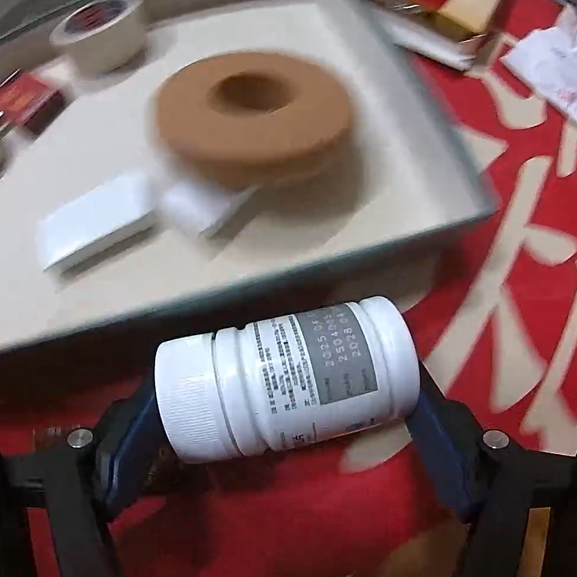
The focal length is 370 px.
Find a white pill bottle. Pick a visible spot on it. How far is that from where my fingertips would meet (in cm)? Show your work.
Where the fingertips would meet: pixel (292, 368), depth ≈ 12.9 cm
White pill bottle: pixel (315, 375), depth ≈ 8.5 cm
Ahead = object depth - fingertip depth = 8.5 - 12.9 = -4.4 cm
Right of the fingertips ≈ 0.5 cm
Down from the fingertips ≈ -1.1 cm
Total distance = √(ahead² + right² + down²) = √((-4.4)² + 0.5² + (-1.1)²) = 4.6 cm
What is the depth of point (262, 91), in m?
0.14
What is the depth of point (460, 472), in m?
0.06
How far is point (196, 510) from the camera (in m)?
0.10
